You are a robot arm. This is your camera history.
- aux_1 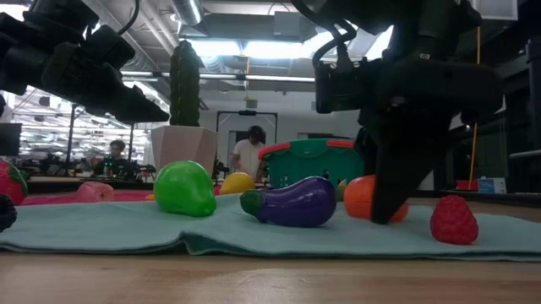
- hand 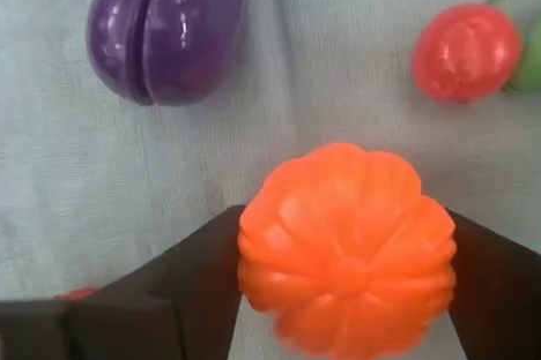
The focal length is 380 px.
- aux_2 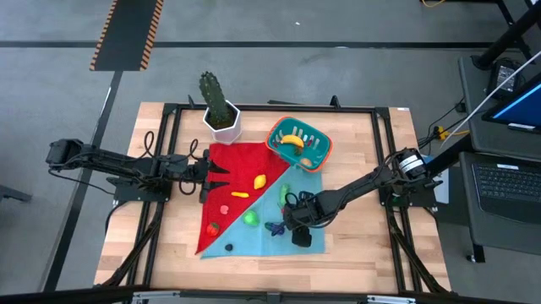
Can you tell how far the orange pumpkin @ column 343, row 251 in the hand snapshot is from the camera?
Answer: 7.9 centimetres.
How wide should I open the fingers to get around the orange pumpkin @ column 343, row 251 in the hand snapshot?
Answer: 4.3 centimetres.
